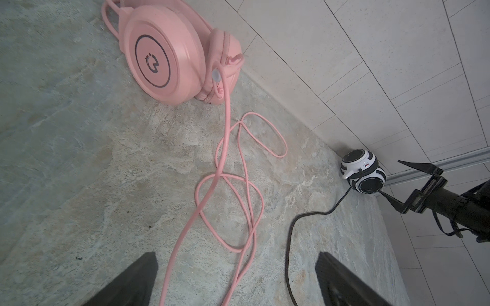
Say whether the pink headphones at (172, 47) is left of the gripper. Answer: yes
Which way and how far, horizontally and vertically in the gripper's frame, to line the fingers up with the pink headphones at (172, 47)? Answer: 6.6 centimeters left, 10.9 centimeters up
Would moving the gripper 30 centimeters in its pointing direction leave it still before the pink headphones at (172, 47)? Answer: no
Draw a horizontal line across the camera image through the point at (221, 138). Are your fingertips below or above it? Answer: below
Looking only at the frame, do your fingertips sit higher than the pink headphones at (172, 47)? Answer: no
